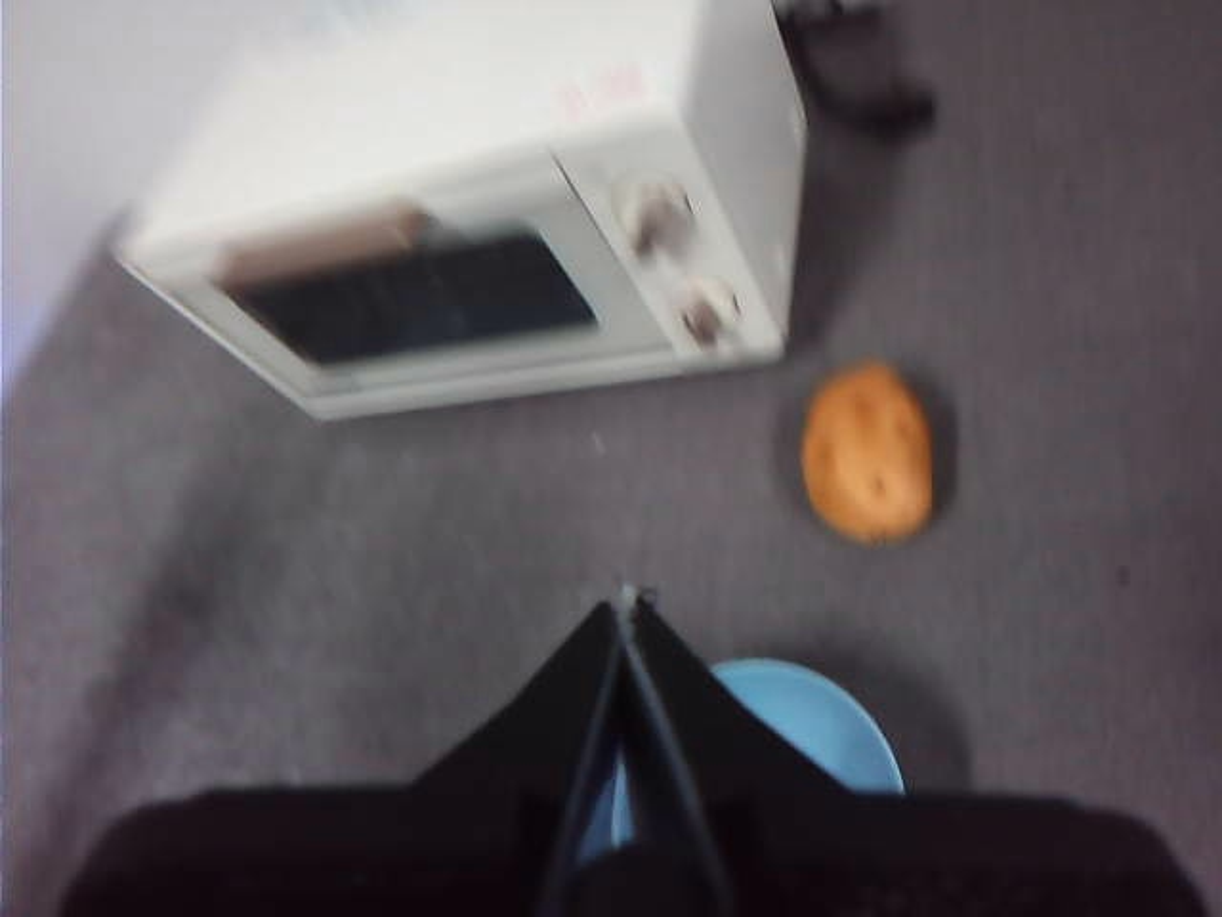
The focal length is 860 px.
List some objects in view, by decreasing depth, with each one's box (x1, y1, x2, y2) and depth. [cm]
white toaster oven: [116, 0, 806, 418], 42.3 cm
light blue bowl: [609, 659, 903, 846], 37.1 cm

